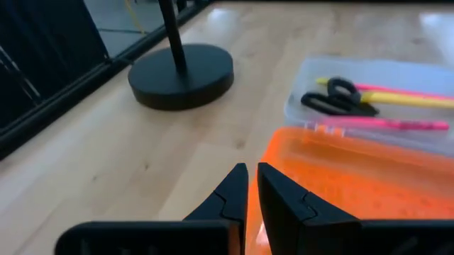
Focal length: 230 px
How much left-right adjustment before the fingers are lined up with the pink pen at (347,121)? Measure in millimetres. No need to be exact. Format: JSON Count right as positive.
Answer: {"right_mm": 112}
Is the scissors at (338,103) left or right of the robot hand? Format: JSON
Answer: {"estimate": "right"}
How far is the pink pen at (347,121) in front of your fingers, counting only the direction they point? Measure in millimetres. No need to be exact. Format: JSON
Answer: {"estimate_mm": 128}
